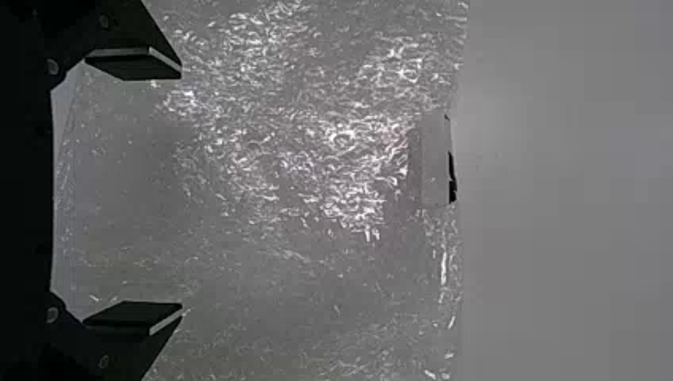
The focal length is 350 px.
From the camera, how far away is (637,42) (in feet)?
0.76

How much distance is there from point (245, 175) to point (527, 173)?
0.18 meters

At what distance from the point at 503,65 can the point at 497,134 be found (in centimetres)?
4.7

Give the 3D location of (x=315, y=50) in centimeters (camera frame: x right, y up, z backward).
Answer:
(-1.7, 9.0, -22.2)

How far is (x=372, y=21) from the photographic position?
0.23 meters

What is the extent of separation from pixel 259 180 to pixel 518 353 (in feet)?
0.63

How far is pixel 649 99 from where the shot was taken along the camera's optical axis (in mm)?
226

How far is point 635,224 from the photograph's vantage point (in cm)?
21.8

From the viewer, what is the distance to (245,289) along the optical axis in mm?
210

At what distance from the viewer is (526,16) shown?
0.23 metres

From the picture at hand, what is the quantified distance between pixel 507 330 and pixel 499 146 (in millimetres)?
116

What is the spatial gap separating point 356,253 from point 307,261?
31mm

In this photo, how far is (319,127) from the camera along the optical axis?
21.8cm

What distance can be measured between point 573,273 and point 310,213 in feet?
0.56

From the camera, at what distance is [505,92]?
0.23m

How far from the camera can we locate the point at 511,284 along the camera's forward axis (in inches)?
8.45

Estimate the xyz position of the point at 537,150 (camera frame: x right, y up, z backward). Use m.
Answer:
(0.127, 0.025, -0.223)

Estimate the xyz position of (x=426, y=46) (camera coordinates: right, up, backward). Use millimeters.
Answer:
(56, 94, -227)
